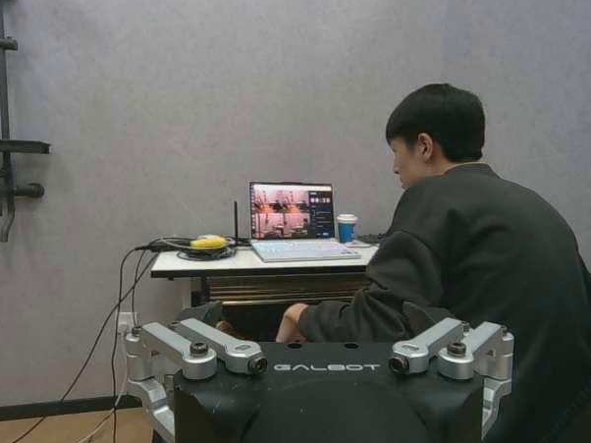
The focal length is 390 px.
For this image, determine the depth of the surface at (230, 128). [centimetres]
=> approximately 162.3cm
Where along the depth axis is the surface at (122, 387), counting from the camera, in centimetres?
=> approximately 159.3cm
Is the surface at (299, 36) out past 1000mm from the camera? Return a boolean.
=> true
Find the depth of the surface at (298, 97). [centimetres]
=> approximately 167.3cm
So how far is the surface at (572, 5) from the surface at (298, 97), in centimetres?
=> approximately 98.1cm
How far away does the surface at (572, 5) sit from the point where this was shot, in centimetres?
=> approximately 116.6cm
